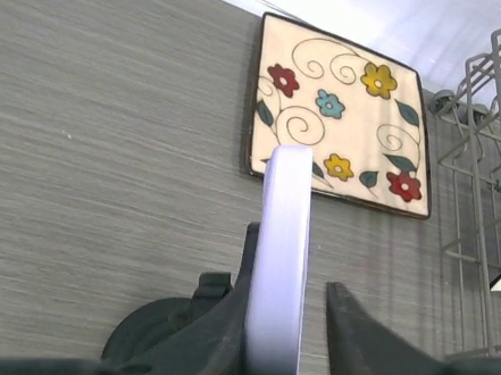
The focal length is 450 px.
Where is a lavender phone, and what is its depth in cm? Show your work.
Pixel: (282, 263)
Edges: (248, 305), (302, 309)
Size in the image = √((302 - 248)² + (309 - 305)²) = 54 px
Actual size ≈ 1.3 cm
Depth = focal length · actual size / size in the image = 450 · 1.3 / 54 = 10.8 cm
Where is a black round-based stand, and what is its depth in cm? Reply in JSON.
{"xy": [151, 325], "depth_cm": 33.1}
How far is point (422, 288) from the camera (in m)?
0.467
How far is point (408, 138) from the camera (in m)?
0.515
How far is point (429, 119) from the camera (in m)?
0.560
